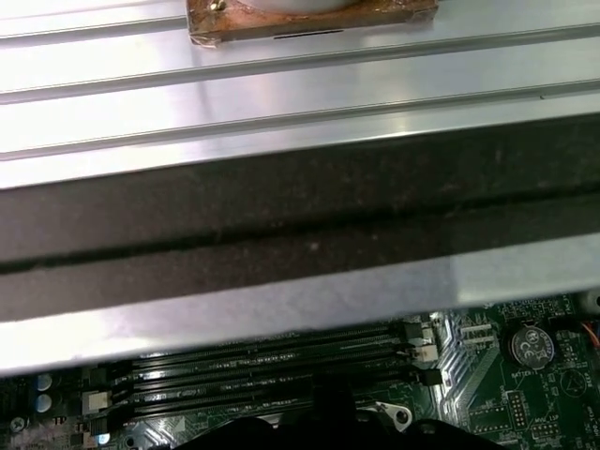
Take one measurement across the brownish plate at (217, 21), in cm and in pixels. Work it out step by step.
Actual size ≈ 13.2 cm
Edge pixels: (189, 23), (396, 23)
Size in pixels = 396 − 189 = 207 px
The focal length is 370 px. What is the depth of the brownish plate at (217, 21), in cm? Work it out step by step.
Distance = focal length × actual size ÷ size in pixels = 370 × 13.2 ÷ 207 = 23.6 cm
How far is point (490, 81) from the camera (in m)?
0.234
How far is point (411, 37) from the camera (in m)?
0.239
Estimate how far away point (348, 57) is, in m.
0.236
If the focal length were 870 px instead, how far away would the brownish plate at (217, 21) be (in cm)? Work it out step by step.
Distance = focal length × actual size ÷ size in pixels = 870 × 13.2 ÷ 207 = 55.5 cm
